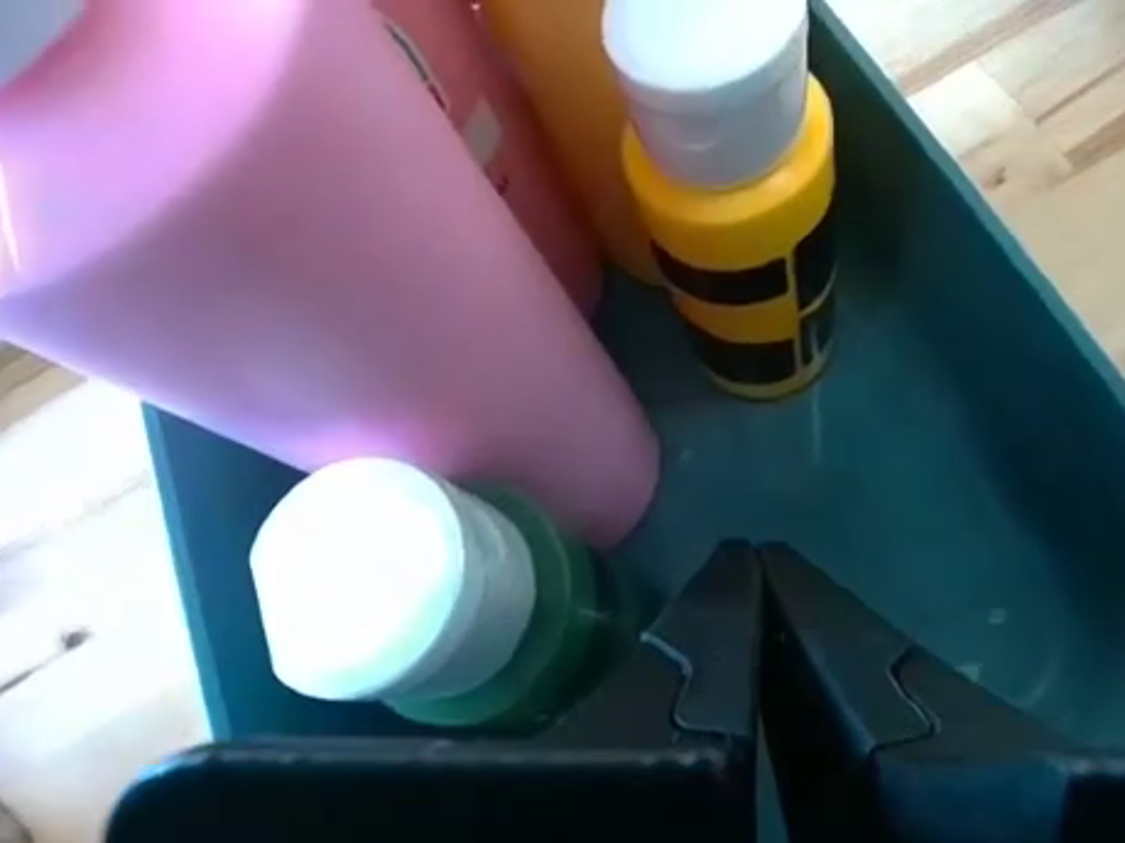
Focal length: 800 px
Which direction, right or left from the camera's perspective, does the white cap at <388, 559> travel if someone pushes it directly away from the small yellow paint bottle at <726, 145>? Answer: left
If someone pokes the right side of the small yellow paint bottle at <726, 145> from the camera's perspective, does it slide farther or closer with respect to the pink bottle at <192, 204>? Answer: closer
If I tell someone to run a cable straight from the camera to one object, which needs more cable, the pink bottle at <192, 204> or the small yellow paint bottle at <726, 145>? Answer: the small yellow paint bottle
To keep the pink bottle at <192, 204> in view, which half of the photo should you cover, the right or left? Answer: right
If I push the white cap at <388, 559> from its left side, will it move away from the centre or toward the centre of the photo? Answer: toward the centre
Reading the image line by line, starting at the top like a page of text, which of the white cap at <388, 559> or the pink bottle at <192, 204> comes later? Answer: the white cap
